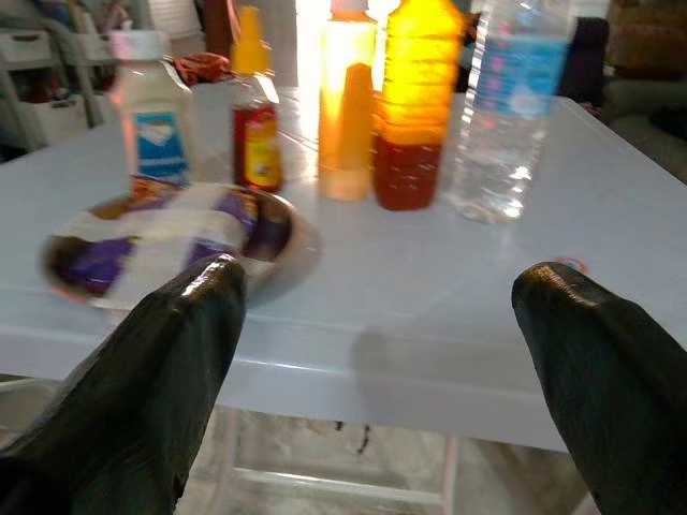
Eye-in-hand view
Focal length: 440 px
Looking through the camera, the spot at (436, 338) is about 24 cm away.
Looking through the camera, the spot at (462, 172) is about 38 cm away.
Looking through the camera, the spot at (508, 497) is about 87 cm away.
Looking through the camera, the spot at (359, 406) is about 22 cm away.
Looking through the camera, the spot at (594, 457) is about 7 cm away.
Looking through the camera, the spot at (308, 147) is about 55 cm away.
